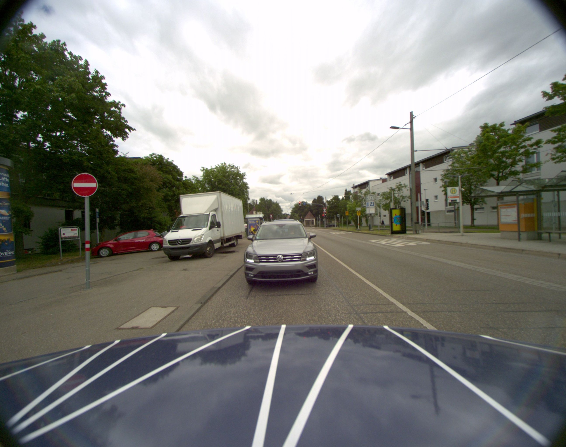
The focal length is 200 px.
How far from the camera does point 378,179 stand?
1873 inches

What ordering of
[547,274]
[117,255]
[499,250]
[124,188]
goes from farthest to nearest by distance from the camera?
[124,188] > [117,255] > [499,250] > [547,274]

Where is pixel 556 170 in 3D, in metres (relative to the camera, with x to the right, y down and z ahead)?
(25.03, -5.07, 18.24)

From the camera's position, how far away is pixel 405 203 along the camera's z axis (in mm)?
36717

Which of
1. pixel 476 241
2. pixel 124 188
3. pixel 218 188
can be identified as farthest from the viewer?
pixel 218 188

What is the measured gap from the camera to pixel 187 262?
9314 millimetres

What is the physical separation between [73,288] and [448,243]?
1590 cm

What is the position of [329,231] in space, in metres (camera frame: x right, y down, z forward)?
(7.11, 0.97, 31.04)

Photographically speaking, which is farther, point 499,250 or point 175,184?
point 175,184

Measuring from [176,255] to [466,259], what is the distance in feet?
38.4

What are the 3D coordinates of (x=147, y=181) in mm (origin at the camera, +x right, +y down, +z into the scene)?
(-10571, -3447, 15349)

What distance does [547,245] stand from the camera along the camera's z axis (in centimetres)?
834

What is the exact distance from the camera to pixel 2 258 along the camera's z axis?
6.91 metres

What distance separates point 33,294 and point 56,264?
25.7 ft

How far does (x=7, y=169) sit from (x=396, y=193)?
45.3 metres

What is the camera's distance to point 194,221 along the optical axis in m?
10.9

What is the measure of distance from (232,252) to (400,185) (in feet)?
113

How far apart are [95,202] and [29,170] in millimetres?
5840

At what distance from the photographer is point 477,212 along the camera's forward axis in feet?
83.6

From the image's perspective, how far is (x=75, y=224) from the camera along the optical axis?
15690 millimetres

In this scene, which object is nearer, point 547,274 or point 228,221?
point 547,274

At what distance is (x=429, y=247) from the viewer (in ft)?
35.7

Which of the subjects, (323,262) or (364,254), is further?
(364,254)
